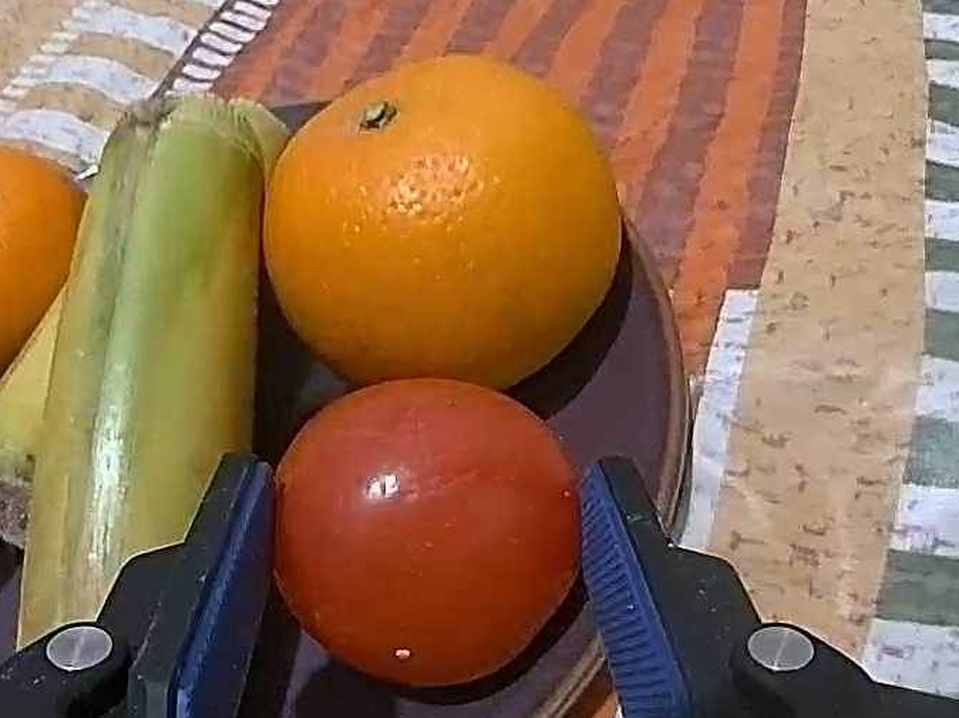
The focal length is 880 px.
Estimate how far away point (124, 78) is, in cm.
26.8
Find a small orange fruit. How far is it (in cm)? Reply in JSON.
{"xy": [441, 222], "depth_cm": 13.9}
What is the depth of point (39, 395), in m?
0.156
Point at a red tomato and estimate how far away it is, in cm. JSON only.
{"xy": [426, 536], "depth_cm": 10.7}
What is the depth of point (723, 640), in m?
0.078
